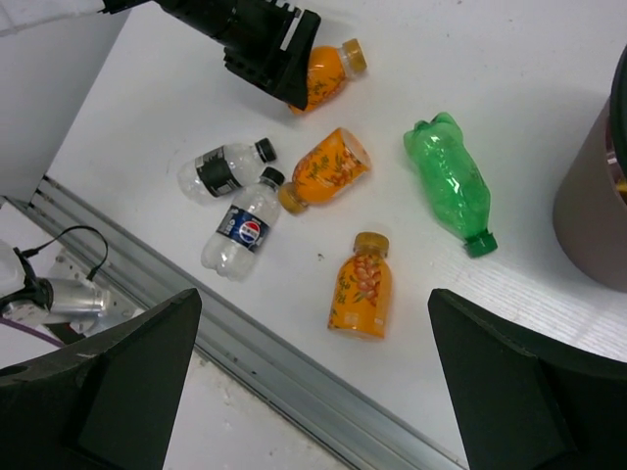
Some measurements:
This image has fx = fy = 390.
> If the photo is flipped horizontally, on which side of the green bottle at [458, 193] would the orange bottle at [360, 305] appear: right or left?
right
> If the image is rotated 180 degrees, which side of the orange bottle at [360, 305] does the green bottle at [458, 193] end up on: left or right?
left
